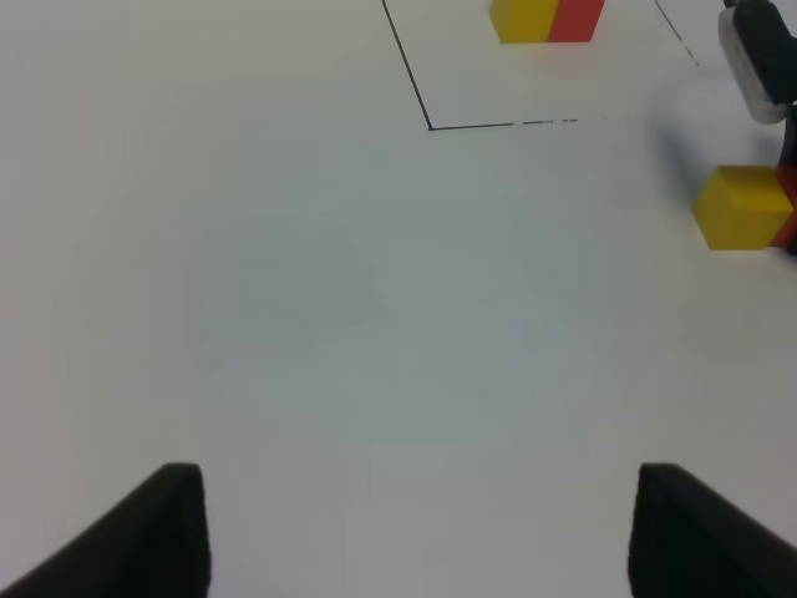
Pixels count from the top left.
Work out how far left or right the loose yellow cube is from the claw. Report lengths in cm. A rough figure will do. right 20 centimetres
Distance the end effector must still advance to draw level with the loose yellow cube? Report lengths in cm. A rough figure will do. roughly 33 centimetres
